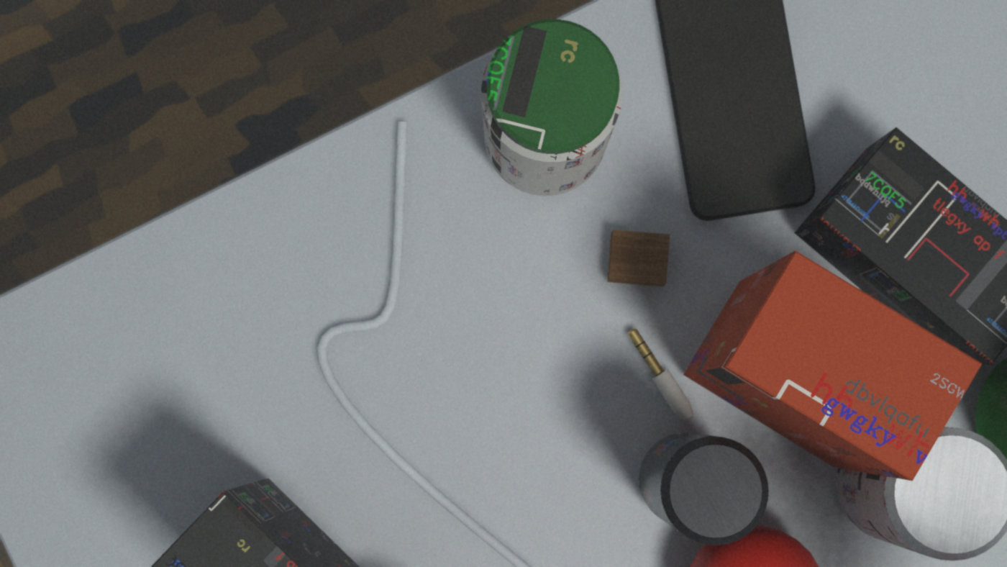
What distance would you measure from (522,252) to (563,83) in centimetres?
16.5

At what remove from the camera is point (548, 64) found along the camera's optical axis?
0.758m

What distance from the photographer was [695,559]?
0.854m

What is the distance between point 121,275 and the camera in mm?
901

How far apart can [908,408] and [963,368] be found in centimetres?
3.2

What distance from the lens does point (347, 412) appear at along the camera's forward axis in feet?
2.918

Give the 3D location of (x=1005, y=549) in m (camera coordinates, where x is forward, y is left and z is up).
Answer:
(0.887, -0.287, -0.152)

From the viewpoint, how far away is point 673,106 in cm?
90.3

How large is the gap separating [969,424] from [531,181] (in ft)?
0.956

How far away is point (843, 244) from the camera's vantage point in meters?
0.839

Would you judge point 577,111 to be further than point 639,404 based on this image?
No

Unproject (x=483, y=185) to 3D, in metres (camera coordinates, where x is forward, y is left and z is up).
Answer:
(0.905, 0.012, 0.057)

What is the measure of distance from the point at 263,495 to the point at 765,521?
0.938 feet

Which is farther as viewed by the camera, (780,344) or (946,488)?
(946,488)

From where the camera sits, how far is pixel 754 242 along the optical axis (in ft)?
2.958

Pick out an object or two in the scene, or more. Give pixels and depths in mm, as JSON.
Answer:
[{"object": "plug", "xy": [663, 378], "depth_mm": 884}, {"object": "can", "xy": [704, 486], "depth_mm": 757}]

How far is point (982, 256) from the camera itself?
0.828m
